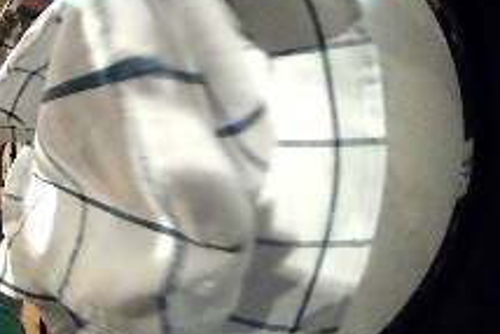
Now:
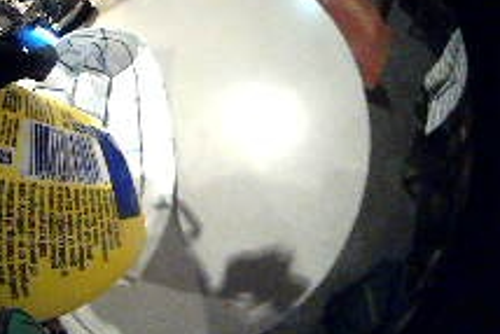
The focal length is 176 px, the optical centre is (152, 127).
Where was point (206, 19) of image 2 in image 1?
out of view
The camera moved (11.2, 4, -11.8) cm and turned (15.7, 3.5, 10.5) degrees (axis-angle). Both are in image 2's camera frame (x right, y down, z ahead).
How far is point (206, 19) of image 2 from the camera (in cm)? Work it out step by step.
Match in image 1: out of view, so can't triangulate
Estimated depth ≈ 18.1 cm
